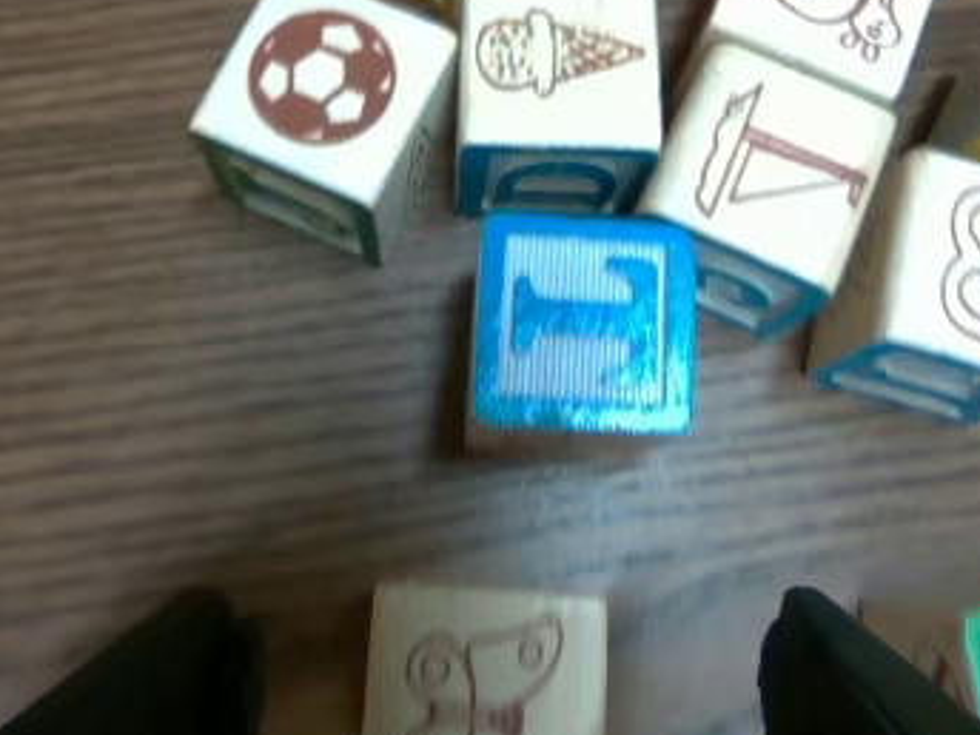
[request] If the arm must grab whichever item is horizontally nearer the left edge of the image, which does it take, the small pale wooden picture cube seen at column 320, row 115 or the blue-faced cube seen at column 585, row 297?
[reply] The small pale wooden picture cube
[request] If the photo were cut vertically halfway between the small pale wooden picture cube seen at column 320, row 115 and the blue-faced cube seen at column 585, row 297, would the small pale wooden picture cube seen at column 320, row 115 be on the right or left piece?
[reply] Left
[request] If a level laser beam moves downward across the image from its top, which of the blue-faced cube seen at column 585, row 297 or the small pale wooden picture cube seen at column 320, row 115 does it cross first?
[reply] The small pale wooden picture cube
